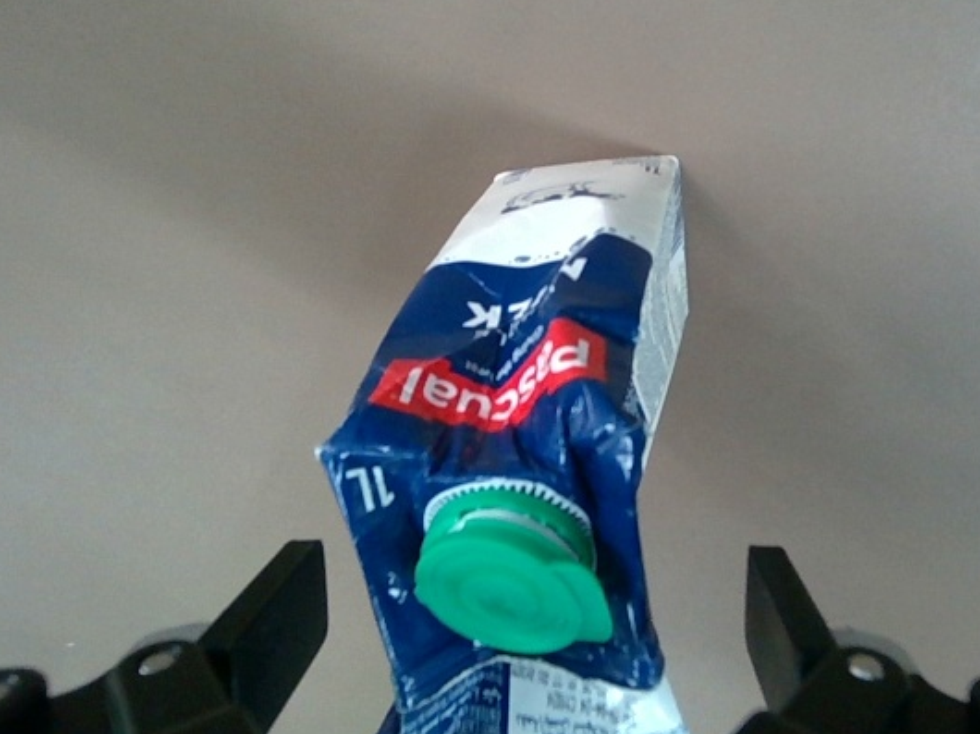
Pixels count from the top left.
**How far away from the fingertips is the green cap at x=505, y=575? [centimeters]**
around 5.0 cm

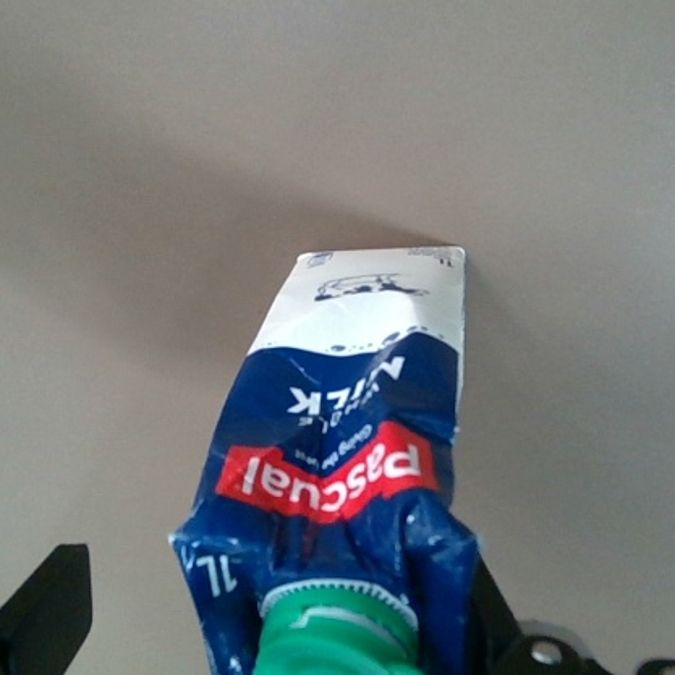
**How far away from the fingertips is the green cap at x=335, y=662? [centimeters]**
around 5.6 cm

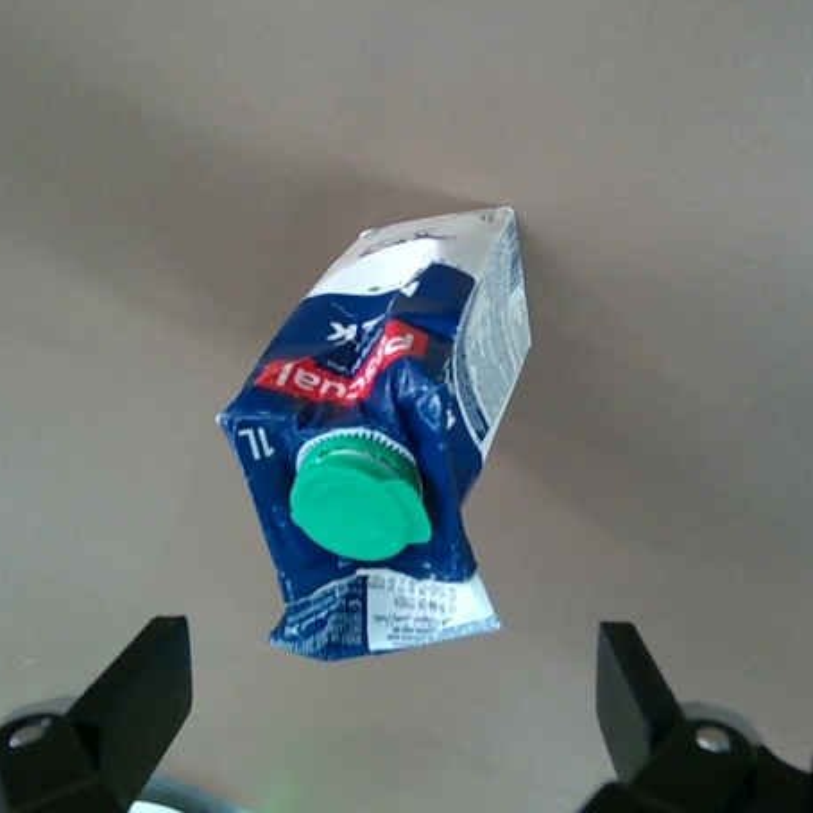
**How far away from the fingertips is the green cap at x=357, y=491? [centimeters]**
around 3.7 cm

